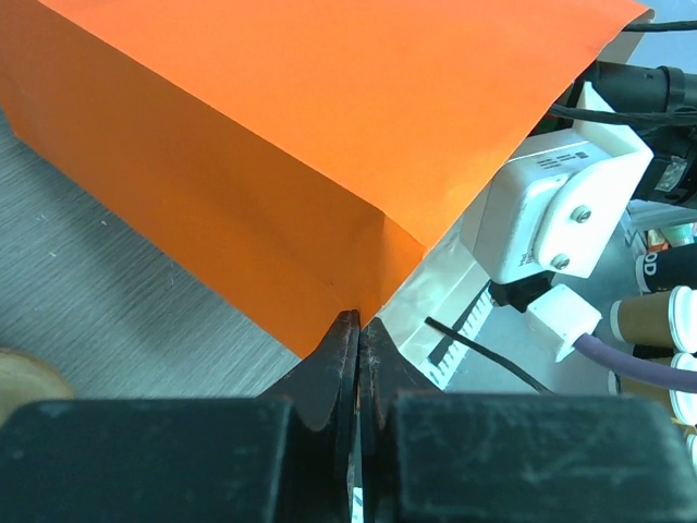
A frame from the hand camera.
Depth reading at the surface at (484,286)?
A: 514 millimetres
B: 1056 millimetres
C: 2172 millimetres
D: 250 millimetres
A
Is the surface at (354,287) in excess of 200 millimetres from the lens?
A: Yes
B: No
B
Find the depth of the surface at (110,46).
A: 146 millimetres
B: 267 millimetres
A
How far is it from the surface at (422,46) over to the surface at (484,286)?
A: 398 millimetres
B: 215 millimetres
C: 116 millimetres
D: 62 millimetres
A
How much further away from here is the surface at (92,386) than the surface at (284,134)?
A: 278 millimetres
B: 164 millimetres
B
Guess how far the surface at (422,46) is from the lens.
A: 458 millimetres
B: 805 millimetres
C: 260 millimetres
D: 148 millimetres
D
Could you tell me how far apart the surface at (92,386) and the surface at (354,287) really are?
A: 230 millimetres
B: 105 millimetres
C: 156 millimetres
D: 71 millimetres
A
